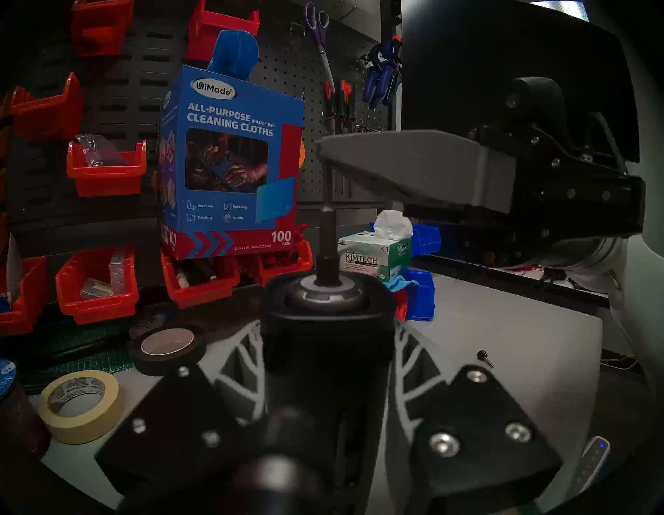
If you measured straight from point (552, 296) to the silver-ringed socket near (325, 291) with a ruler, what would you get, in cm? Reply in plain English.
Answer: The distance from point (552, 296) to the silver-ringed socket near (325, 291) is 86.8 cm.
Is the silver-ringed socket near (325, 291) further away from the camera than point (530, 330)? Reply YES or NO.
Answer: NO
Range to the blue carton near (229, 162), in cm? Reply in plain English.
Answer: The blue carton near (229, 162) appears at a camera distance of 31.7 cm.
